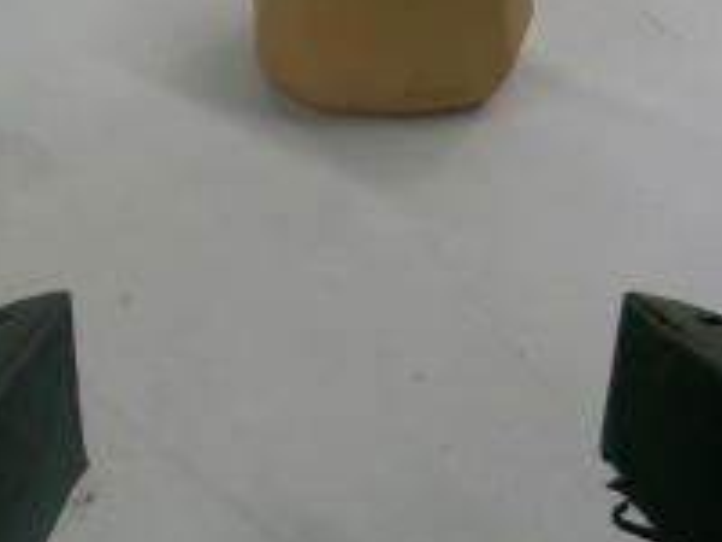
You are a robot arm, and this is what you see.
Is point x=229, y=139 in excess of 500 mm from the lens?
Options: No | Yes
No
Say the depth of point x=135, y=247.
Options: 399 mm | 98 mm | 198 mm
198 mm
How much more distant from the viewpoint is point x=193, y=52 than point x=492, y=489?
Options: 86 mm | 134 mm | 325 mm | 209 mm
86 mm
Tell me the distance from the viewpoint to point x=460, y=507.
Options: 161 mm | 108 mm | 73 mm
161 mm
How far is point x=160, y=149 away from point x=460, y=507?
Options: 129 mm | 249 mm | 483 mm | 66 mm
129 mm
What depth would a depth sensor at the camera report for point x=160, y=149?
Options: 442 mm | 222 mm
222 mm
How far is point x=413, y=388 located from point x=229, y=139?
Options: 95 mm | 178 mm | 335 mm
95 mm
